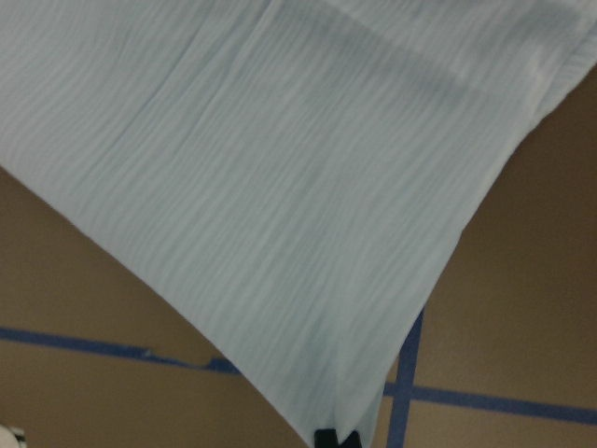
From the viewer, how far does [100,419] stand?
0.29 metres

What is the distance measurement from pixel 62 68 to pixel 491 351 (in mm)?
287

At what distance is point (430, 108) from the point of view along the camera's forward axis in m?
0.22

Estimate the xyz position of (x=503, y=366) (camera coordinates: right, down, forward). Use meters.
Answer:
(0.116, 0.082, 0.245)

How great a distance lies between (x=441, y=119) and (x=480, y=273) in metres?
0.09

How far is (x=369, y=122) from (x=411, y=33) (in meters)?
0.05

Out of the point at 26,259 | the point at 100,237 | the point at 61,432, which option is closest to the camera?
the point at 100,237

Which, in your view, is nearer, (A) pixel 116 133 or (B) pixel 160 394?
(A) pixel 116 133

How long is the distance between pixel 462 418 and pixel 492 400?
0.070 feet

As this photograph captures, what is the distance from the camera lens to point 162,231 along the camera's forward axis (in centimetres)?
24.7

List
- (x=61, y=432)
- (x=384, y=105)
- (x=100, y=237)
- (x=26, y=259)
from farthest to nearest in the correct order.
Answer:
1. (x=61, y=432)
2. (x=26, y=259)
3. (x=100, y=237)
4. (x=384, y=105)

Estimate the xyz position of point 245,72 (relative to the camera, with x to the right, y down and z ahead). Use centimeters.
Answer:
(-2.8, -7.9, 22.8)

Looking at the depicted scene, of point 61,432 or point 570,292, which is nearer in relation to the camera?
point 570,292

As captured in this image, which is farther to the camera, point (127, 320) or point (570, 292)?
point (127, 320)

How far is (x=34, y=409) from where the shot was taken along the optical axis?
30.0 centimetres

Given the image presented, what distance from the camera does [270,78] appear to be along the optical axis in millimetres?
227

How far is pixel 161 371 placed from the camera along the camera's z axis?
274mm

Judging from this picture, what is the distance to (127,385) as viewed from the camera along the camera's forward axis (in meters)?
0.28

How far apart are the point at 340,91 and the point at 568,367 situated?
7.76 inches

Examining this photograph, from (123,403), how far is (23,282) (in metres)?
0.10

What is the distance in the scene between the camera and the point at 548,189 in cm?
21.9

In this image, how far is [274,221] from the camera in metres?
0.24

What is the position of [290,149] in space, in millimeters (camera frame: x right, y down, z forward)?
(-5, -40, 238)
